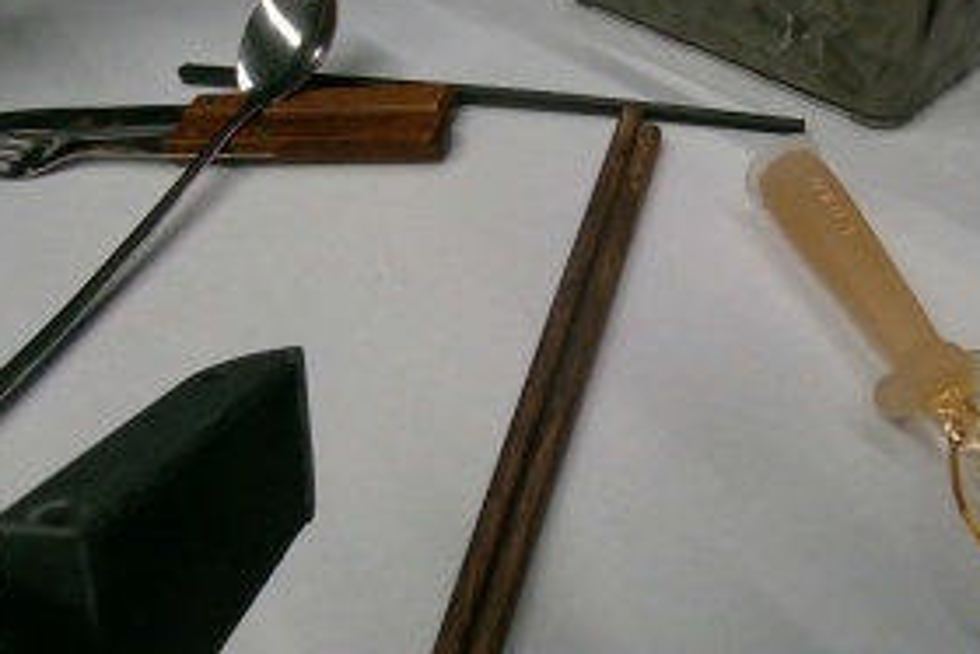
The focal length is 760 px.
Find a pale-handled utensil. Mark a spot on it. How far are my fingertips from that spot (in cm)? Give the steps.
Where the fingertips would meet: pixel (647, 362), depth ≈ 11.2 cm
Pale-handled utensil: pixel (936, 382), depth ≈ 15.1 cm
Forward = object depth - fingertip depth = 15.1 - 11.2 = 3.9 cm
Right of the fingertips ≈ 6.0 cm
Down from the fingertips ≈ 0.6 cm
Straight-line distance = √(forward² + right² + down²) = √(3.9² + 6.0² + 0.6²) = 7.2 cm
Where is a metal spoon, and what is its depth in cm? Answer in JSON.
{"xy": [292, 22], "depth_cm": 26.1}
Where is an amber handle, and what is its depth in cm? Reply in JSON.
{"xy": [372, 124], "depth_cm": 24.1}
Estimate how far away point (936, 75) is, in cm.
21.7
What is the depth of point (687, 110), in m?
0.234
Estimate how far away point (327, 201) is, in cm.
23.3
